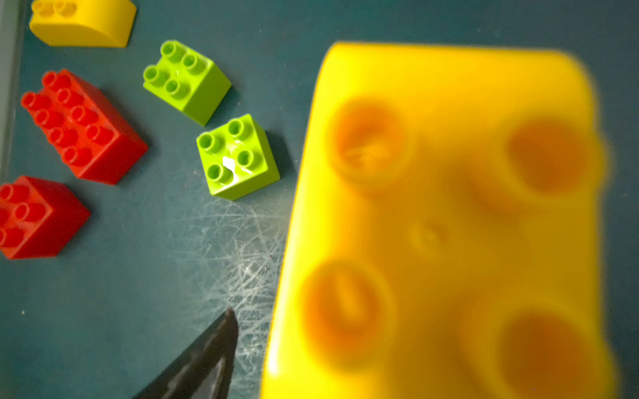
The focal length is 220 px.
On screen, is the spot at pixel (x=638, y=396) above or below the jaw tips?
Below.
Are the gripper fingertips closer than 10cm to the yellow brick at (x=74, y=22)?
Nope.
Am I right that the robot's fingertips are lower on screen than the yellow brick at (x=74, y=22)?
Yep.
